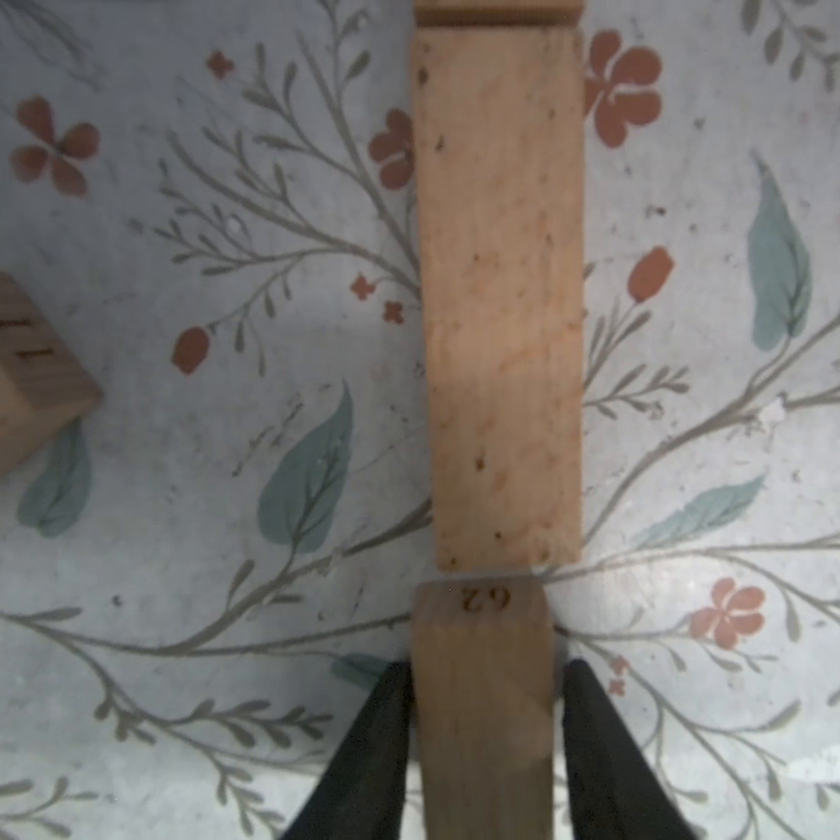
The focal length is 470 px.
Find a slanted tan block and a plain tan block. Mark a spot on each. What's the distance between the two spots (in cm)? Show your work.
Slanted tan block: at (480, 628), depth ≈ 8.0 cm
Plain tan block: at (499, 138), depth ≈ 6.6 cm
Gap across the image ≈ 7.0 cm
Depth gap = 8.0 − 6.6 = 1.4 cm
Distance = √(gap across the image² + depth gap²) = √(7.0² + 1.4²) = 7.1 cm
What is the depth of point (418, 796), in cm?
10.1
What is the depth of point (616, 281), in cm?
8.4
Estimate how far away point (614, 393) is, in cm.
8.7
